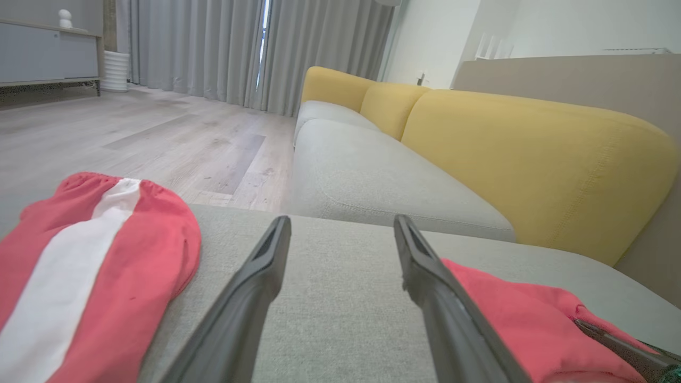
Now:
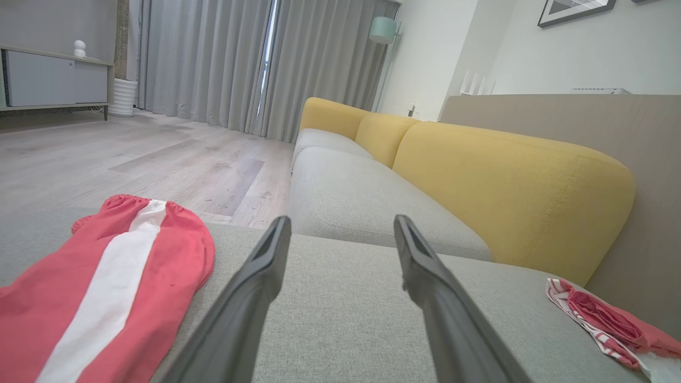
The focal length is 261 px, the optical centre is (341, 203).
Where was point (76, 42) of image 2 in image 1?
[61, 12]
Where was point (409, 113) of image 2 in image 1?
[418, 81]
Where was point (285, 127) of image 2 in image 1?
[286, 100]
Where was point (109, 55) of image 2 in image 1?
[97, 26]
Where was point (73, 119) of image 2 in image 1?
[64, 96]
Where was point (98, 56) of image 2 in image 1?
[85, 26]
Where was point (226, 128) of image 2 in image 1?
[224, 103]
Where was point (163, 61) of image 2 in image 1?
[154, 31]
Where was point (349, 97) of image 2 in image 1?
[353, 66]
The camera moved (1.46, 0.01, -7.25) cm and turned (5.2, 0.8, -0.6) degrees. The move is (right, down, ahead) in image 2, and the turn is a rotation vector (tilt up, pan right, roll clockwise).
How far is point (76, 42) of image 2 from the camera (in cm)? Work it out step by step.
In image 1: (61, 12)
Lens distortion: too large to triangulate
Estimated depth ≈ 200.5 cm
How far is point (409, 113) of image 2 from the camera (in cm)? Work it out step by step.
In image 1: (418, 81)
Lens distortion: small
Without the rotation = (418, 81) rotated by (-5.2, -0.8, 0.6) degrees = (412, 110)
Disparity in x = 412 - 409 = 3 px, too small to triangulate
Estimated depth ≈ 235.3 cm
